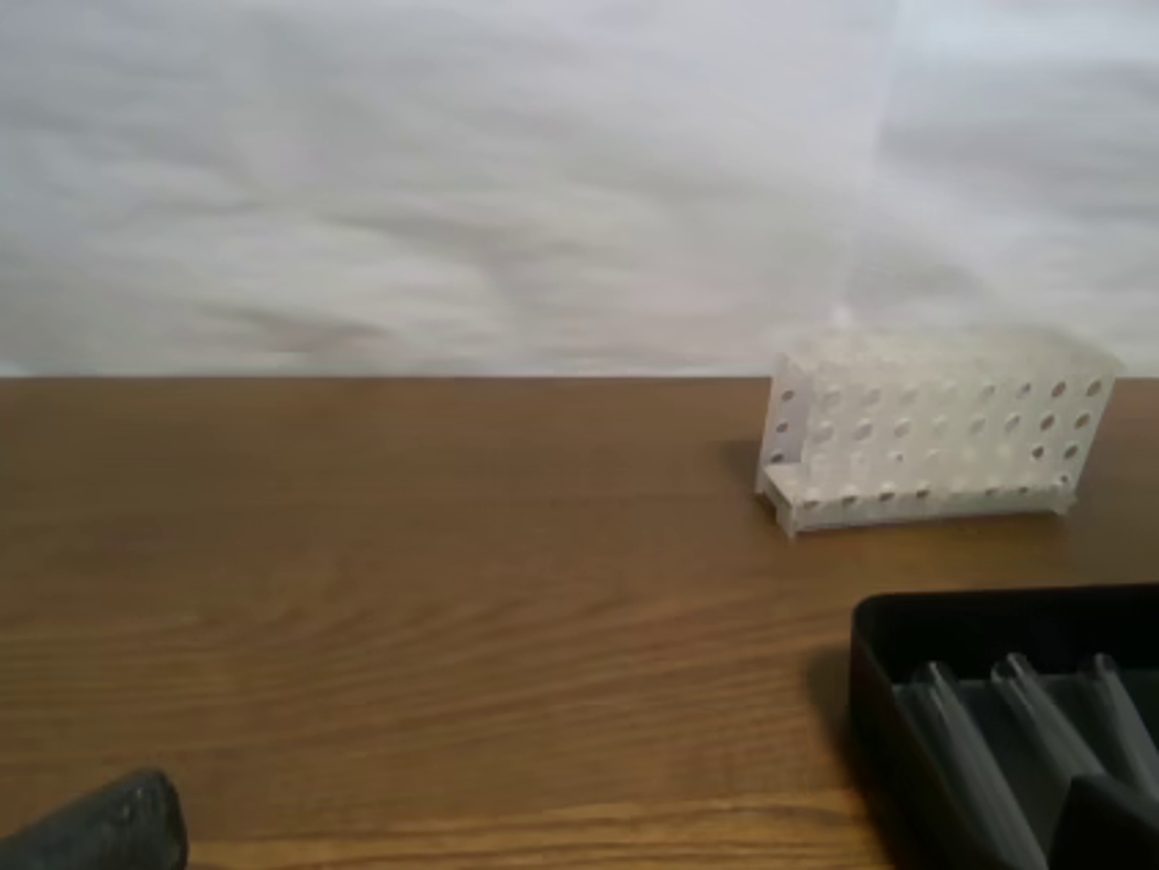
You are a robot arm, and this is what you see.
Q1. how wide the white perforated plastic rack is? Tell me briefly.
A1. Somewhere near 3.9 in.

Q2. Please, the length of the white perforated plastic rack? Tell me briefly.
A2. Roughly 7.5 in.

Q3. Estimate how far from the lens the white perforated plastic rack is. Tell me briefly.
A3. 18.6 in from the camera.

